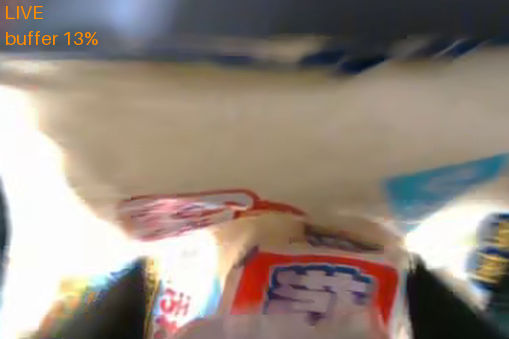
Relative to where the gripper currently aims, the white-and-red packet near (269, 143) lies 0 centimetres right and 2 centimetres up.
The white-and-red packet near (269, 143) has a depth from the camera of 11 centimetres.
